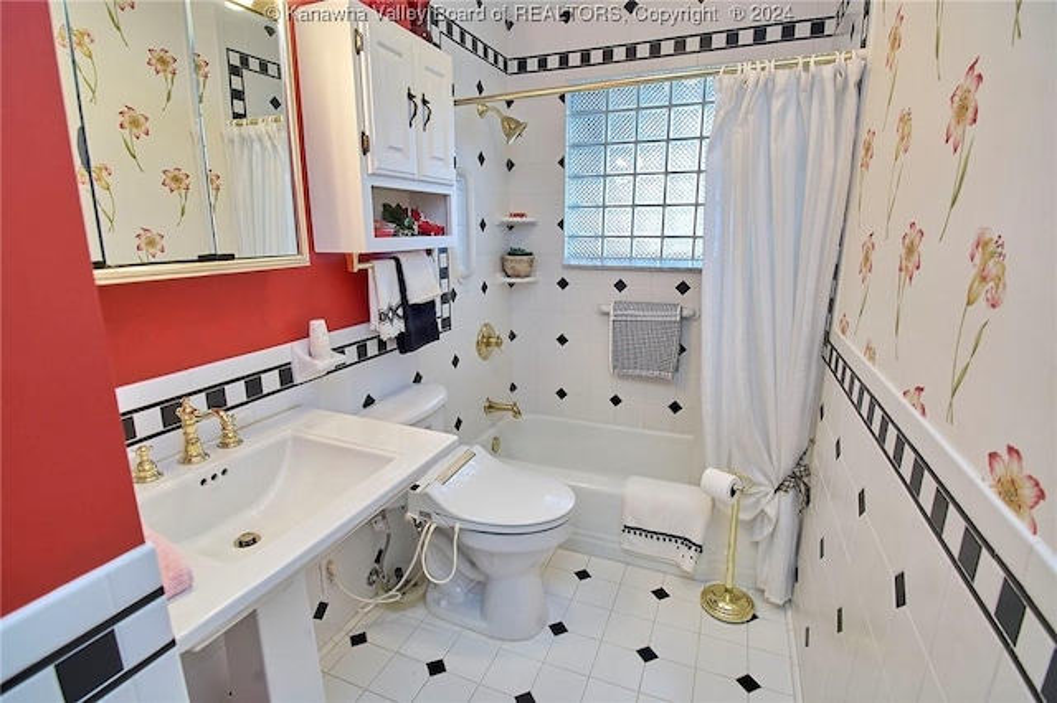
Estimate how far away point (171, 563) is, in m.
0.801
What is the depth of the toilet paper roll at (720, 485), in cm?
194.8
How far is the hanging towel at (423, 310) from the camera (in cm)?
191.6
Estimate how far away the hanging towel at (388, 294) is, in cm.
179.5
